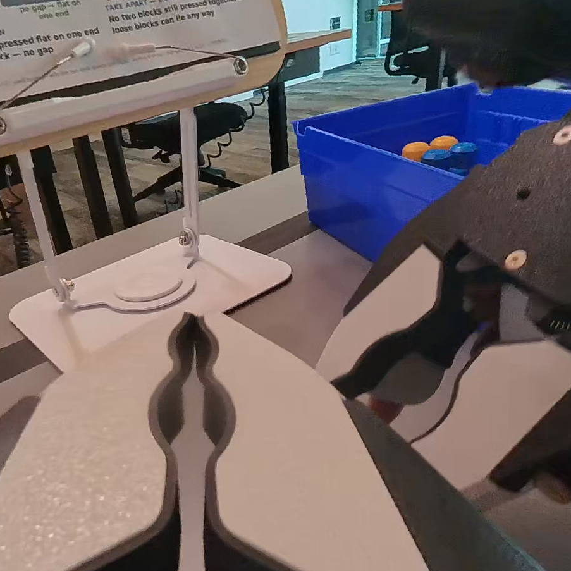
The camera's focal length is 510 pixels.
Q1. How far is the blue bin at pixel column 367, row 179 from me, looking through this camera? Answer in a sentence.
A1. I'd estimate 0.445 meters.

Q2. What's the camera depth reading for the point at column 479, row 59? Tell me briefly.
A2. 0.125 meters, roughly.

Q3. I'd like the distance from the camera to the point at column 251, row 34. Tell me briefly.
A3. Close to 0.432 meters.

